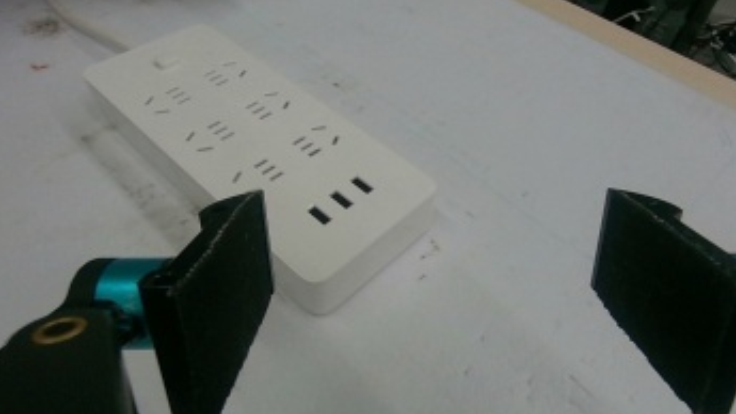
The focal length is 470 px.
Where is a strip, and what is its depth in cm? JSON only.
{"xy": [267, 163], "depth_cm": 23.8}
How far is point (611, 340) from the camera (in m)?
0.221
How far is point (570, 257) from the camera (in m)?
0.250
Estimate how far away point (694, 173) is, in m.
0.294
